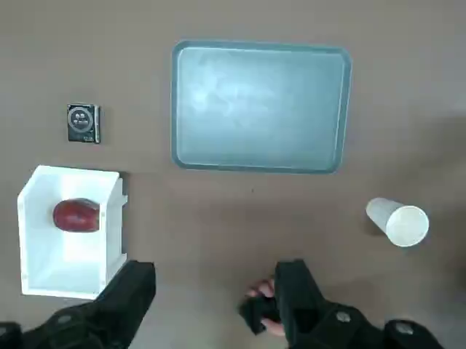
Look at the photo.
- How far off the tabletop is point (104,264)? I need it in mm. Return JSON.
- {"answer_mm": 107}
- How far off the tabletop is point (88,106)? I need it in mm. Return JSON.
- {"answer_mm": 23}
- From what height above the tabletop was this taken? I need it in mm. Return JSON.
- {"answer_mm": 581}
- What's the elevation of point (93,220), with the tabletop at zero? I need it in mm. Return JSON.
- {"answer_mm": 55}
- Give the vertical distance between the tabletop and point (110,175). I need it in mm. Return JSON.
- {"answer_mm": 58}
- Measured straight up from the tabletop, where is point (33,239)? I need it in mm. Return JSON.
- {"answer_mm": 88}
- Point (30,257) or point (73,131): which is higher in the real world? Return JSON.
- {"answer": "point (30,257)"}
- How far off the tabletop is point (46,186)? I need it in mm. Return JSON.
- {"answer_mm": 51}
